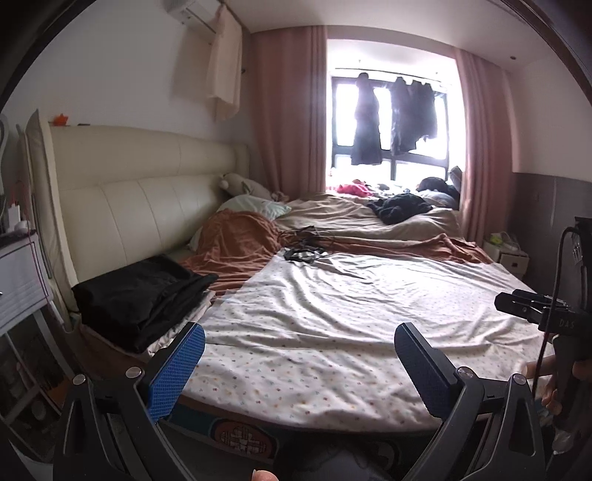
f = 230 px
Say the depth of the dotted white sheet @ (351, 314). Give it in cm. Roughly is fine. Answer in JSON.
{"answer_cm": 63}
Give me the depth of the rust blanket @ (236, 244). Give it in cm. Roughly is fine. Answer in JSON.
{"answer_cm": 113}
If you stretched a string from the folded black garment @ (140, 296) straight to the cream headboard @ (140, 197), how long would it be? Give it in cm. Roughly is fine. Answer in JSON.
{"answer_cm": 68}
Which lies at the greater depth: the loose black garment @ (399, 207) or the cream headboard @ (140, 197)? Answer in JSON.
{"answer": "loose black garment"}
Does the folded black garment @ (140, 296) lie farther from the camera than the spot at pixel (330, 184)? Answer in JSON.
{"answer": false}
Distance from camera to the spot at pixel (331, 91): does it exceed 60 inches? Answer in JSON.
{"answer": true}
